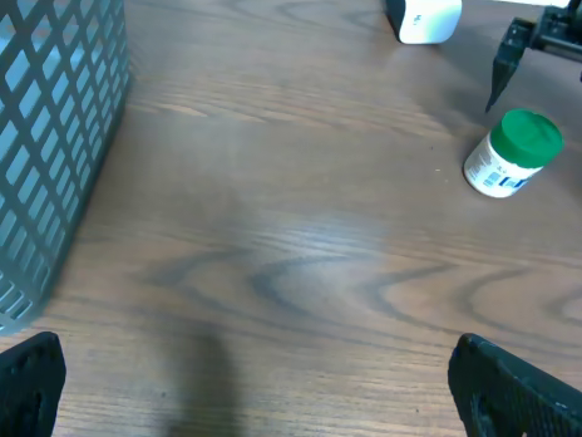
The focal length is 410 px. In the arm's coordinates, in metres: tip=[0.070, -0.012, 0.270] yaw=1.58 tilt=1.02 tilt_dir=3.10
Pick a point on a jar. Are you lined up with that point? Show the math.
Jar: pixel (512, 153)
Going straight down, the gripper lands at: (222, 435)
Error right in the image ≈ 0.290 m
Error up in the image ≈ 0.258 m
Image right, in the arm's axes = (cos(yaw), sin(yaw)) = (cos(1.58), sin(1.58)) = (-0.009, 1.000)
Image up, in the arm's axes = (-sin(yaw), cos(yaw)) = (-1.000, -0.009)
Move = error right · image right + error up · image up = 0.290 · (-0.009, 1.000) + 0.258 · (-1.000, -0.009) = (-0.261, 0.288) m
Goal = tip + move = (0.070, -0.012) + (-0.261, 0.288) = (-0.191, 0.276) m
Length of the move = √((-0.261)² + 0.288²) = 0.389 m
Lined up (within 0.02 m)? 0.389 ≥ 0.02, so no
